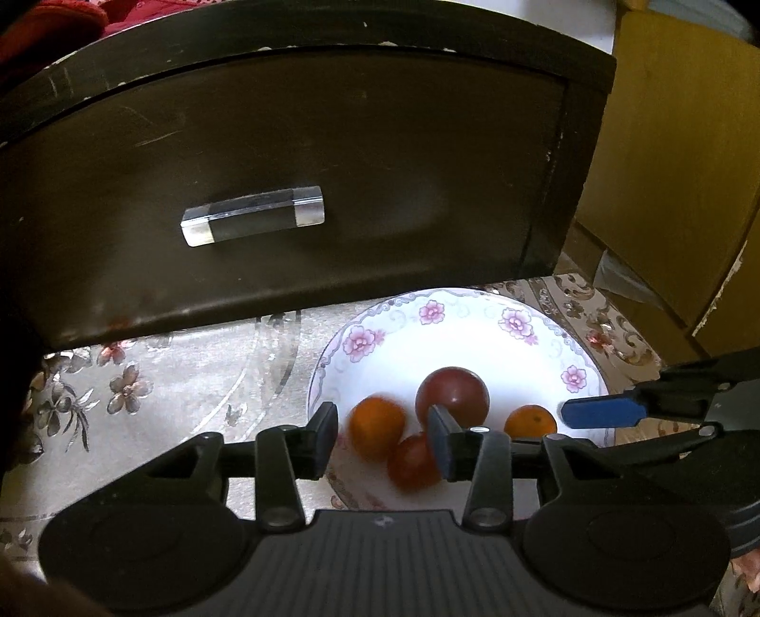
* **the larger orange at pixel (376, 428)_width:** 2.9 cm
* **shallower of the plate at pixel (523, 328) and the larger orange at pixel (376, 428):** the larger orange
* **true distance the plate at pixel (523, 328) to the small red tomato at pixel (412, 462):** 12.9 cm
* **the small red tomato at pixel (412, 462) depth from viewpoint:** 16.7 cm
